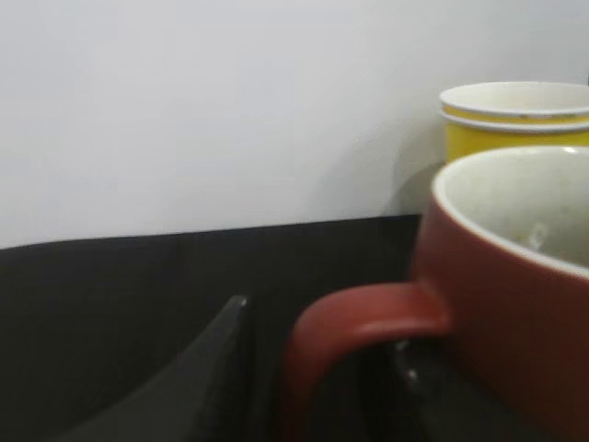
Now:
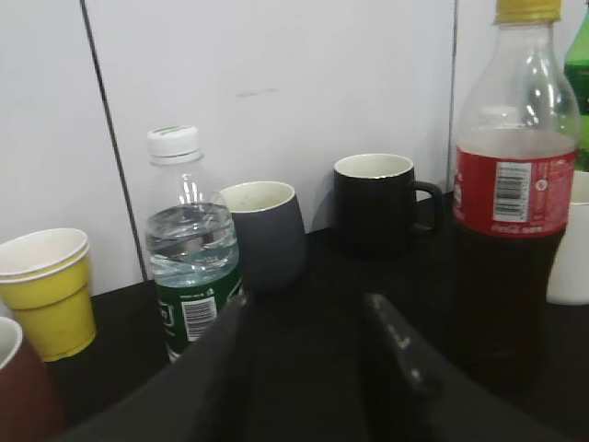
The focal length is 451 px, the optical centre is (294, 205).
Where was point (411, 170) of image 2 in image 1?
out of view
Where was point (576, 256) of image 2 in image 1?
out of view
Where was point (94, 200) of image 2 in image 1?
[547, 56]
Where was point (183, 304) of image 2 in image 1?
out of view
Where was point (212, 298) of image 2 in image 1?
out of view
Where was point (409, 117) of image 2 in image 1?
out of view
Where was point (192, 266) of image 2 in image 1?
out of view
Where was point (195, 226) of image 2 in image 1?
out of view
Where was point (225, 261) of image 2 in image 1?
out of view
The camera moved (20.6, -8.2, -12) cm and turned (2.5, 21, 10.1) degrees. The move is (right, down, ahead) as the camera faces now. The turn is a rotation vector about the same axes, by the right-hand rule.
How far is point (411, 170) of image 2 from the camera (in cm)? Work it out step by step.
Match in image 1: out of view, so can't triangulate
Depth ≈ 42.2 cm
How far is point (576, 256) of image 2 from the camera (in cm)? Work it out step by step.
Match in image 1: out of view, so can't triangulate
Depth ≈ 33.0 cm
